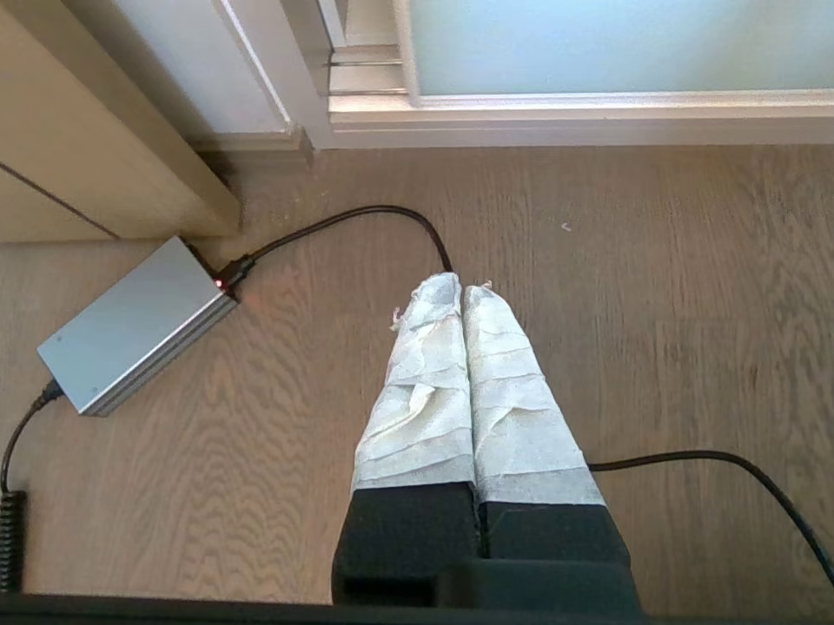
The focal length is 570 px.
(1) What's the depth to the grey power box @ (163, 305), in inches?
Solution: The camera is 26.6 in from the grey power box @ (163, 305).
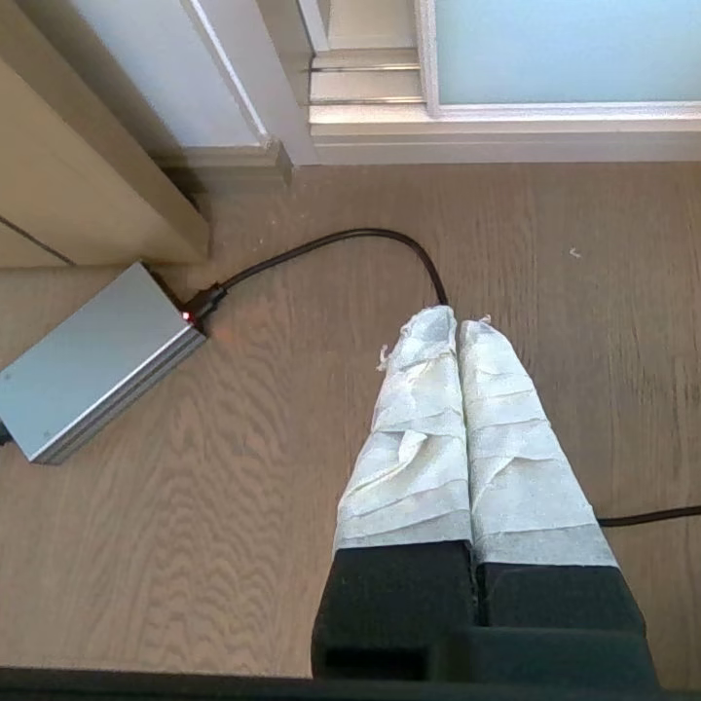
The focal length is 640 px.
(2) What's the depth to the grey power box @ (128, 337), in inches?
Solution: The camera is 26.6 in from the grey power box @ (128, 337).
